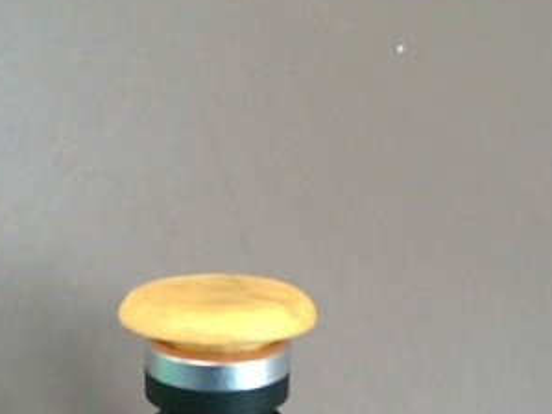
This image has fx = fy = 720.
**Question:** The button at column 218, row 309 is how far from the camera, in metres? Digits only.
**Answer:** 0.127

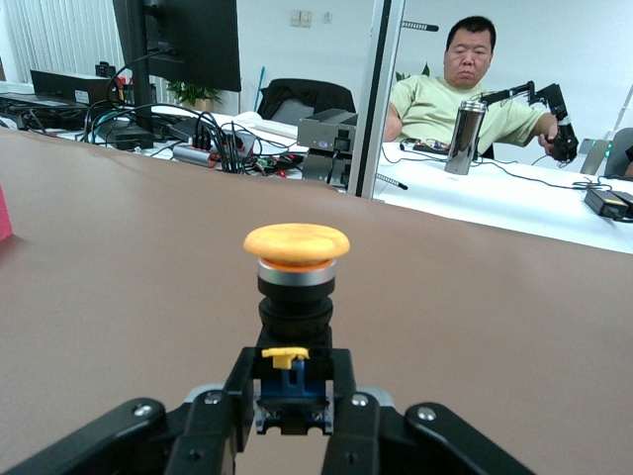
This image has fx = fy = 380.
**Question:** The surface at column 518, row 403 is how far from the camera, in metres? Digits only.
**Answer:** 0.283

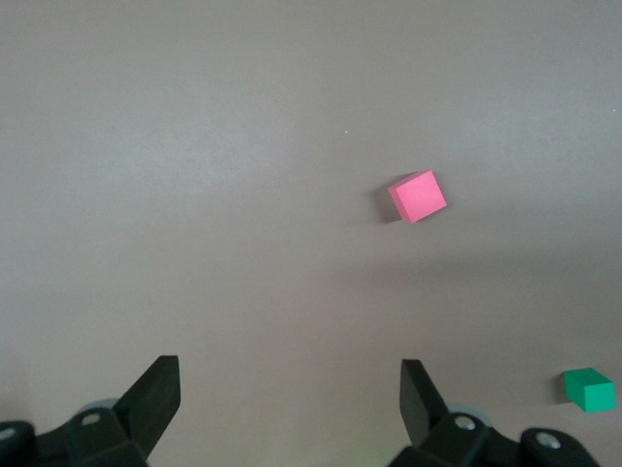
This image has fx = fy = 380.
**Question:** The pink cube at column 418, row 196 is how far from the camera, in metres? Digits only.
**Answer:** 0.565

